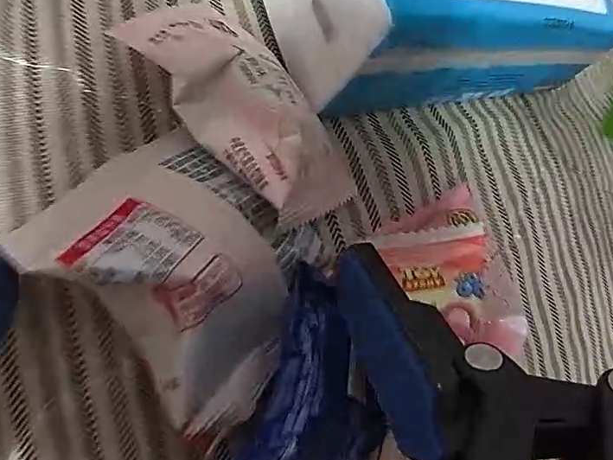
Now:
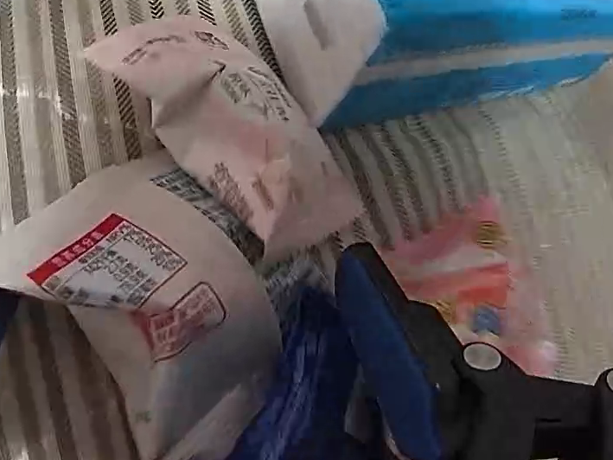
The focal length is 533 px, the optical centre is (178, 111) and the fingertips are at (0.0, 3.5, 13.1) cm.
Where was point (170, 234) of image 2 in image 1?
[187, 213]
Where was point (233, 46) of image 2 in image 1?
[243, 35]
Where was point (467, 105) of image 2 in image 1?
[449, 103]
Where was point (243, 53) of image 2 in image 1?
[252, 41]
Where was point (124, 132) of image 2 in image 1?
[140, 109]
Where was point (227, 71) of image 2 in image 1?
[245, 55]
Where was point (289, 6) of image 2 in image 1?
[296, 2]
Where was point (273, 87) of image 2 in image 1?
[282, 74]
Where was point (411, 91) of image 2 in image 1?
[409, 83]
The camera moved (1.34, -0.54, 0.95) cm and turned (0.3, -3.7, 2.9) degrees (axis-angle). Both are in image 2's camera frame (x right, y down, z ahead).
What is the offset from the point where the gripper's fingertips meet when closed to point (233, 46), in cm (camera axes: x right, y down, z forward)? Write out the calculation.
Match in image 1: (243, 35)
Lens distortion: small
With the camera's turn undone = (243, 35) rotated by (-0.3, 3.7, -2.9) degrees = (274, 33)
Shift in x = 274 − 233 = 41 px
Pixels from centre = 274 − 178 = 96 px
Depth = (focal length × move right − pixels from centre × move ahead) / shift = (533 × 1.34 − 96 × 0.95) / 41 = (714.22 − 91.2) / 41 = 623.02 / 41 = 15.2 cm
Right of the camera = (x − centre x) × depth / focal length = (233 − 178) × 15.2 / 533 = 1.6 cm
Down from the camera = (y − centre y) × depth / focal length = (46 − 111) × 15.2 / 533 = -1.9 cm
From the fingertips = (right, down, depth) − fingertips = (1.6, -1.9, 15.2) − (0.0, 3.5, 13.1) = (1.6, -5.4, 2.1) cm
Between the fingers? no
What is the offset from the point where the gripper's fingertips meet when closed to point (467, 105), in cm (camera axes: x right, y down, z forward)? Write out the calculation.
Match in image 1: (449, 103)
Lens distortion: too large to triangulate
Depth ≈ 16.9 cm
Right of the camera ≈ 10.2 cm
Down from the camera ≈ -0.2 cm
From the fingertips = (right, down, depth) − fingertips = (10.2, -0.2, 16.9) − (0.0, 3.5, 13.1) = (10.2, -3.7, 3.8) cm
Between the fingers? no
